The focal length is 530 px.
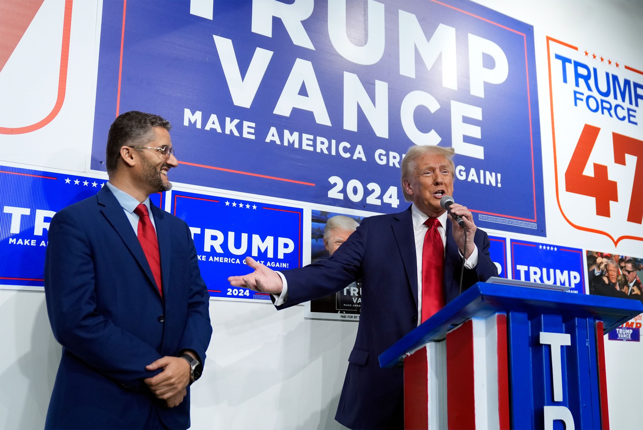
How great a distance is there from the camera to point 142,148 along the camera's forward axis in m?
2.02

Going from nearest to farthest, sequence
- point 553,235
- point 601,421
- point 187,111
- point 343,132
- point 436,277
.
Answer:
point 601,421
point 436,277
point 187,111
point 343,132
point 553,235

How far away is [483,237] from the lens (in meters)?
2.36

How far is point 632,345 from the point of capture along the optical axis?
388 cm

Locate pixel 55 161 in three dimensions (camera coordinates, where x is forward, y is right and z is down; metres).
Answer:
(2.25, -1.13, -0.22)

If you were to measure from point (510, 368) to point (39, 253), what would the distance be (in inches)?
73.0

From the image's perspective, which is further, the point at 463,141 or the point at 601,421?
the point at 463,141

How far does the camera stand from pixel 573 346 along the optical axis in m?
1.31

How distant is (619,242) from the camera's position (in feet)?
13.6

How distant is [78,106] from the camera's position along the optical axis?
2355mm

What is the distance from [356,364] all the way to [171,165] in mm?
1067

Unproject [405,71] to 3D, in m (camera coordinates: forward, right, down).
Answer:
(3.41, 0.54, -0.92)

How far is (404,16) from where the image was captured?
3.49m

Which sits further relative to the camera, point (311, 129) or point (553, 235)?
point (553, 235)

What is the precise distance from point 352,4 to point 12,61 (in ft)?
6.38

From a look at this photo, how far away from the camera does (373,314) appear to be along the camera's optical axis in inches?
84.7

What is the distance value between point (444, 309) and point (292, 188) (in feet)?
5.45

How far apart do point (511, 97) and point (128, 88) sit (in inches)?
105

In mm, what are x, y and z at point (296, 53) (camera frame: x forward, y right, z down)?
(3010, -142, -917)

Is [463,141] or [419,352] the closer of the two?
[419,352]

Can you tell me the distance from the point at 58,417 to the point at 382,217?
1442 mm

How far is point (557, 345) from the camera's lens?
1279 millimetres

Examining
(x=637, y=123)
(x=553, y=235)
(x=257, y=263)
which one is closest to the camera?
(x=257, y=263)
